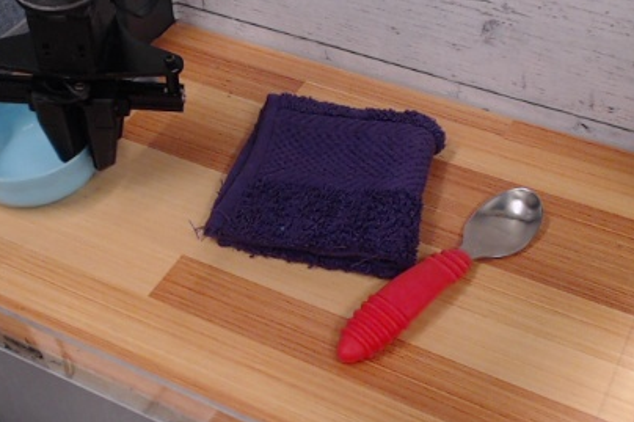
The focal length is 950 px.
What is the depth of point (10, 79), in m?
0.470
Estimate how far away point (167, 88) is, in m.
0.466
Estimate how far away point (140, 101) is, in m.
0.469
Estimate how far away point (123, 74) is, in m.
0.450
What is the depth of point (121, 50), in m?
0.458
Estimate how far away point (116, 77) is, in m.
0.451
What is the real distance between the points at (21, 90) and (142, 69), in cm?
6.5
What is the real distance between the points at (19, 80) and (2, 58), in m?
0.019
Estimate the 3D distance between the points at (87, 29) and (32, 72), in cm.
4.3
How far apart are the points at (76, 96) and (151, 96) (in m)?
0.038
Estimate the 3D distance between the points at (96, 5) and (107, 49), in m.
0.030
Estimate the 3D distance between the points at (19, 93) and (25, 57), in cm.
2.3
